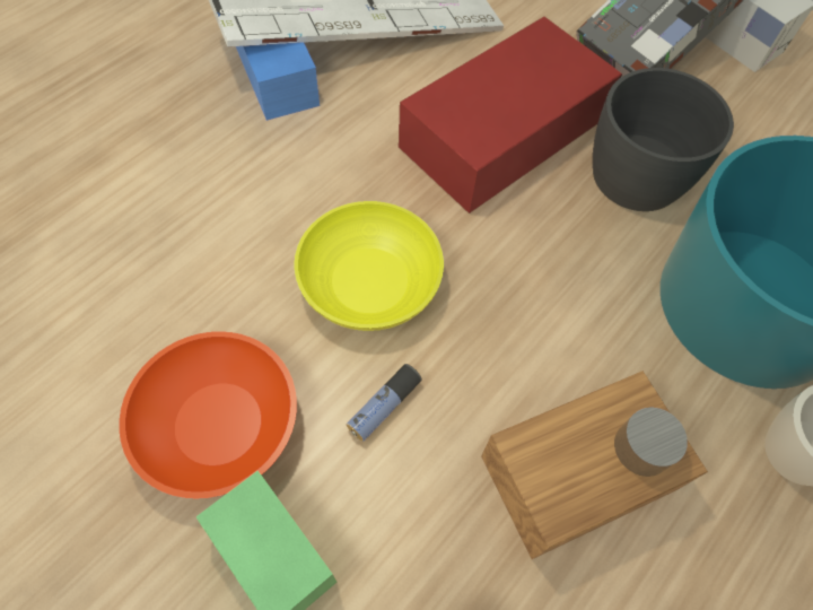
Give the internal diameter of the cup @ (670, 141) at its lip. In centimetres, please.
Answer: 7 cm
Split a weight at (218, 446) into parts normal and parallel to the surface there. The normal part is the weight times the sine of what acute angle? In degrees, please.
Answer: 90 deg
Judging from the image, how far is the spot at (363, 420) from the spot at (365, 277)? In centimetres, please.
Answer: 10 cm
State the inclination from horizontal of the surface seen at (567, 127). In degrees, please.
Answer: 90 deg
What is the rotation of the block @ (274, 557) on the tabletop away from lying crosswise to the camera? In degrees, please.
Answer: 50 deg
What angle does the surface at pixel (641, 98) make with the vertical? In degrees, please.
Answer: 4 deg
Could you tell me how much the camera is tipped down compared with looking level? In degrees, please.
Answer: 62 deg
